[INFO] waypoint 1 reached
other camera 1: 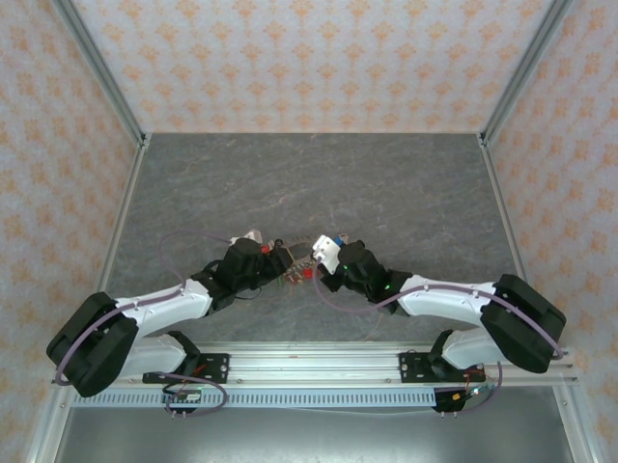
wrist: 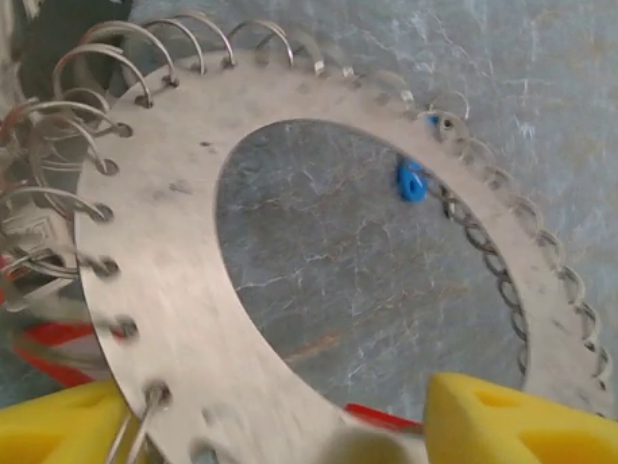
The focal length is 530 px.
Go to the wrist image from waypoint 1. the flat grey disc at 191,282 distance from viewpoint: 9.3 cm
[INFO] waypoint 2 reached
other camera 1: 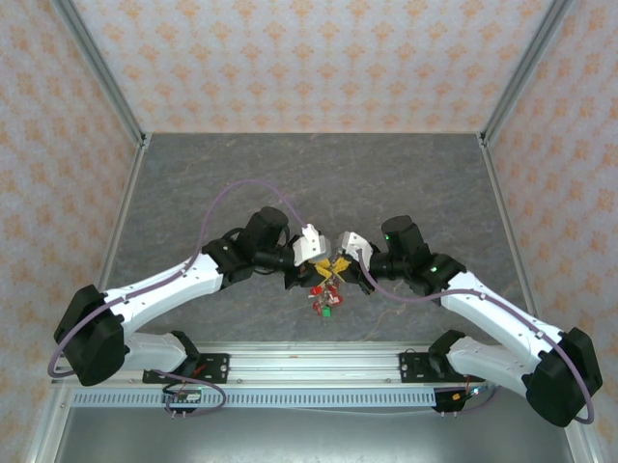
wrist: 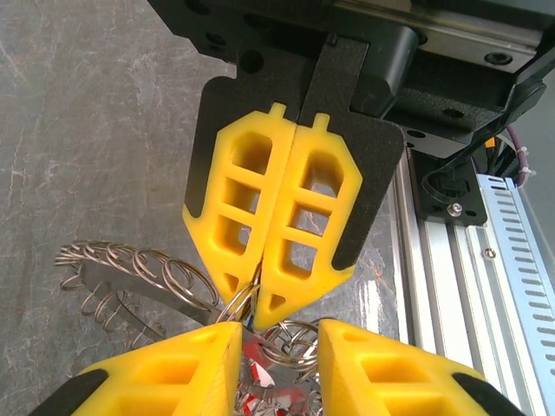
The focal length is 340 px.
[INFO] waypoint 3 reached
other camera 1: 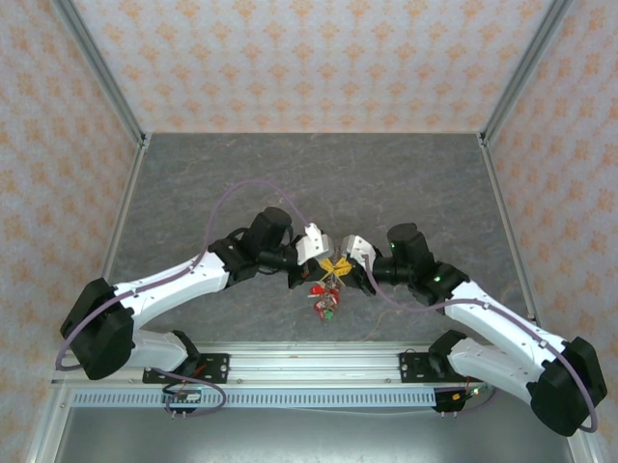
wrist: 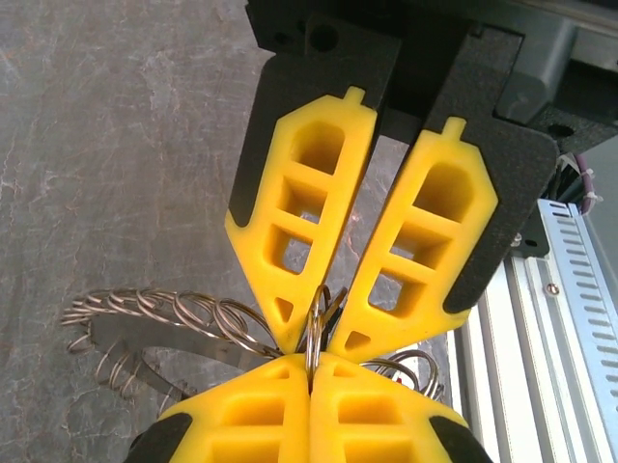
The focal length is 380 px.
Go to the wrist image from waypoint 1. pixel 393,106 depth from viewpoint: 16.5 cm
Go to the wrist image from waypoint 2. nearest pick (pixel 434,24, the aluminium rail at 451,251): pixel 434,24
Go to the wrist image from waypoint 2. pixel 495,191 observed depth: 36.5 cm
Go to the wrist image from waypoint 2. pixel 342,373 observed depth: 6.4 cm
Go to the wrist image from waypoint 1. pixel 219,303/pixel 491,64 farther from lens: pixel 491,64
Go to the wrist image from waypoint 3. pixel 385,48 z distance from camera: 7.8 cm
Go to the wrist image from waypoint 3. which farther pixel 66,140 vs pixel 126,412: pixel 66,140
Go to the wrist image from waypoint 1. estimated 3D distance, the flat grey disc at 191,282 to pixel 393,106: 9.9 cm
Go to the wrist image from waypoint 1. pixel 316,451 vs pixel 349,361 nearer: pixel 316,451
